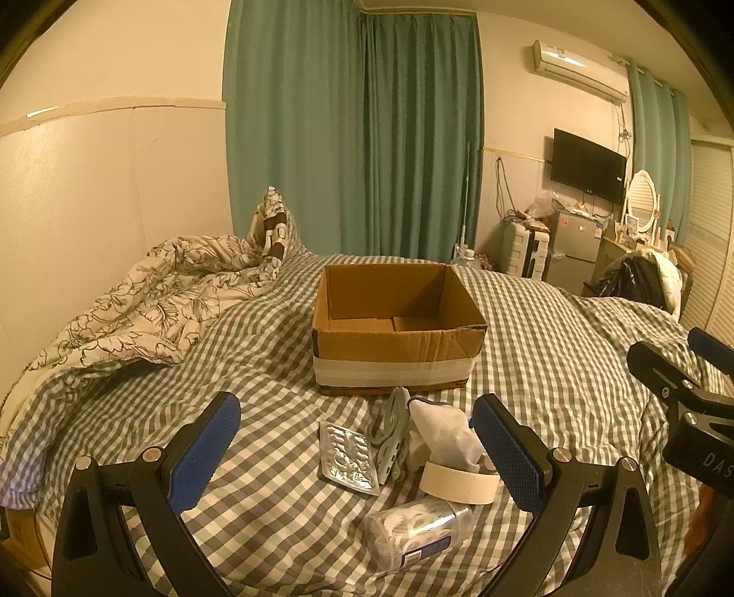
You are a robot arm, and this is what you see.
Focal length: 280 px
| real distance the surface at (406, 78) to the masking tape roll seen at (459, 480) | 252 centimetres |
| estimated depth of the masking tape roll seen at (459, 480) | 22 centimetres |
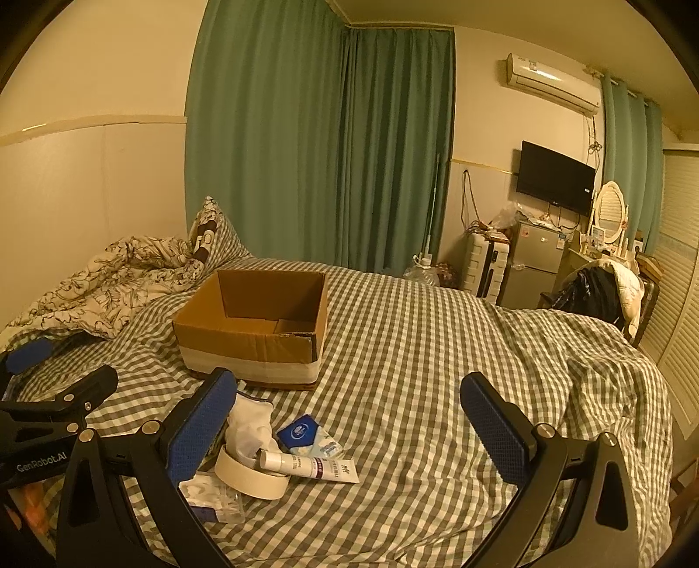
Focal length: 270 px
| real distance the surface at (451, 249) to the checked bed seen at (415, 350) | 188 centimetres |
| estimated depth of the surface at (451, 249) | 213 centimetres |
